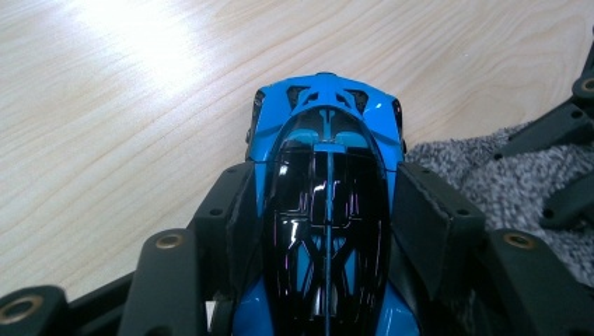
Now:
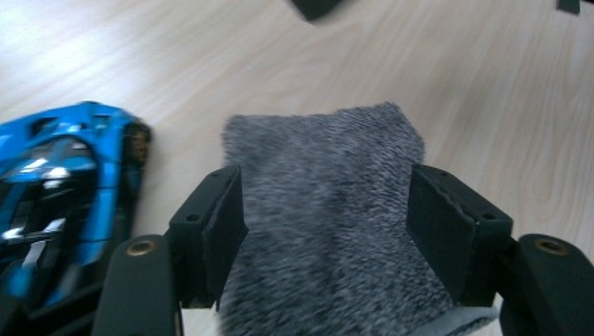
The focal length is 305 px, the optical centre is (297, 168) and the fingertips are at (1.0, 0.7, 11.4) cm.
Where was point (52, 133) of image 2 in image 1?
[314, 103]
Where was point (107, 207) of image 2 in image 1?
[396, 193]
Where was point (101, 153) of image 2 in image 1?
[371, 130]
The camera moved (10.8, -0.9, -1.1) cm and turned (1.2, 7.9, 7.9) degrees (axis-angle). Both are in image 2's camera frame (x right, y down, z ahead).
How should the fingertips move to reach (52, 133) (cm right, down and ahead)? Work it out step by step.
Match in image 1: (314, 103)
Lens distortion: small
With the camera's turn undone = (314, 103) rotated by (-1.2, -7.9, -7.9) degrees = (263, 111)
Parallax in x = 263 - 52 = 211 px
Pixels from centre = 263 - 297 = -34 px
Depth = (focal length × move right - pixels from centre × move ahead) / parallax = (305 × 10.8 - (-34) × (-1.1)) / 211 = (3294 - 37.4) / 211 = 3256.6 / 211 = 15.4 cm
Right of the camera = (x - centre x) × depth / focal length = (52 - 297) × 15.4 / 305 = -12.4 cm
Down from the camera = (y - centre y) × depth / focal length = (133 - 168) × 15.4 / 305 = -1.8 cm
From the fingertips = (right, down, depth) - fingertips = (-12.4, -1.8, 15.4) - (1.0, 0.7, 11.4) = (-13.4, -2.5, 4.0) cm
If I closed now, would that point be between the fingertips? no
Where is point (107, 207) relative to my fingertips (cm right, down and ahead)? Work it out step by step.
Match in image 1: (396, 193)
Lens distortion: small
With the camera's turn undone = (396, 193) rotated by (-1.2, -7.9, -7.9) degrees = (354, 188)
Parallax in x = 354 - 107 = 247 px
Pixels from centre = 354 - 297 = 57 px
Depth = (focal length × move right - pixels from centre × move ahead) / parallax = (305 × 10.8 - 57 × (-1.1)) / 247 = (3294 - (-62.7)) / 247 = 3356.7 / 247 = 13.6 cm
Right of the camera = (x - centre x) × depth / focal length = (107 - 297) × 13.6 / 305 = -8.5 cm
Down from the camera = (y - centre y) × depth / focal length = (207 - 168) × 13.6 / 305 = 1.7 cm
From the fingertips = (right, down, depth) - fingertips = (-8.5, 1.7, 13.6) - (1.0, 0.7, 11.4) = (-9.5, 1.0, 2.2) cm
If I closed now, would that point be between the fingertips? no
